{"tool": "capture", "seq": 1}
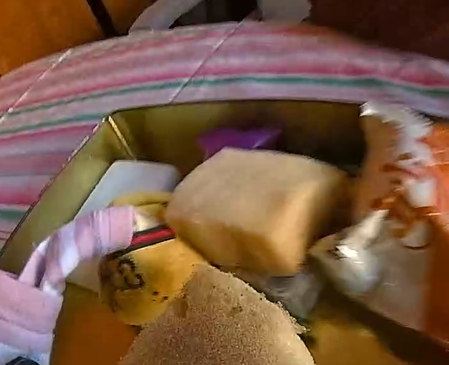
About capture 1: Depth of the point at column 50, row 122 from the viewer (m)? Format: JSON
{"estimate_m": 0.440}

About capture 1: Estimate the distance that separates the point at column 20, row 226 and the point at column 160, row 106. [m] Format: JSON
{"estimate_m": 0.123}

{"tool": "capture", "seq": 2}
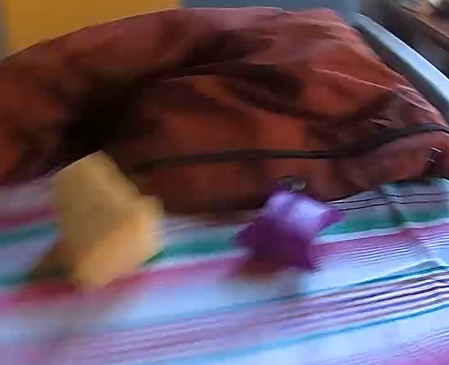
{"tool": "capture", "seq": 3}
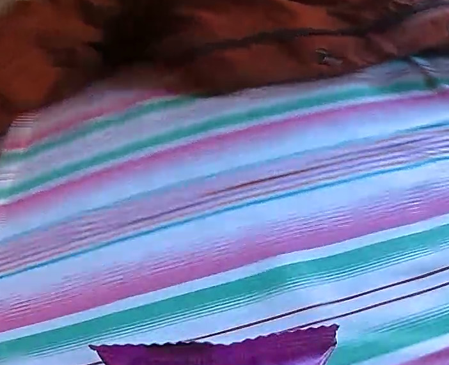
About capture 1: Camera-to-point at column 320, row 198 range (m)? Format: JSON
{"estimate_m": 0.167}

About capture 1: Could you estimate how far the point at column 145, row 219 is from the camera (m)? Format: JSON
{"estimate_m": 0.189}

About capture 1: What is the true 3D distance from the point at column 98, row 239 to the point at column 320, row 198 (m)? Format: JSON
{"estimate_m": 0.098}

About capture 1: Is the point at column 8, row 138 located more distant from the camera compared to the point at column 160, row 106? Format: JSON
{"estimate": true}

